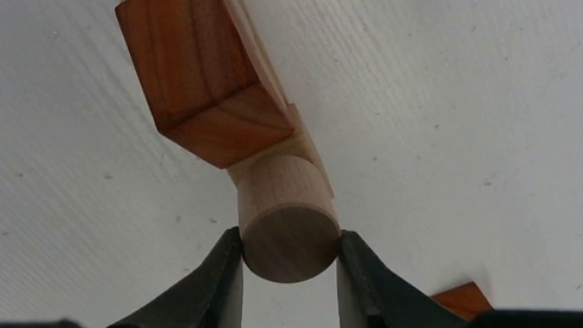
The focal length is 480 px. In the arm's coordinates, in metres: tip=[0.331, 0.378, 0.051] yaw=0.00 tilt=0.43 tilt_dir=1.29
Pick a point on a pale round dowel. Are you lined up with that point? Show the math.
Pale round dowel: at (287, 221)
Where the gripper would land: (294, 226)
Gap right in the image ≈ -0.003 m
Gap up in the image ≈ 0.011 m
Image right, in the arm's axes = (cos(yaw), sin(yaw)) = (cos(0.00), sin(0.00)) = (1.000, 0.000)
Image up, in the arm's axes = (-sin(yaw), cos(yaw)) = (0.000, 1.000)
Move = gap right × image right + gap up × image up = -0.003 × (1.000, 0.000) + 0.011 × (0.000, 1.000) = (-0.003, 0.011) m
Target = tip + move = (0.331, 0.378) + (-0.003, 0.011) = (0.328, 0.389) m
Length of the move = √((-0.003)² + 0.011²) = 0.011 m
Lined up (within 0.02 m)? 0.011 < 0.02, so yes
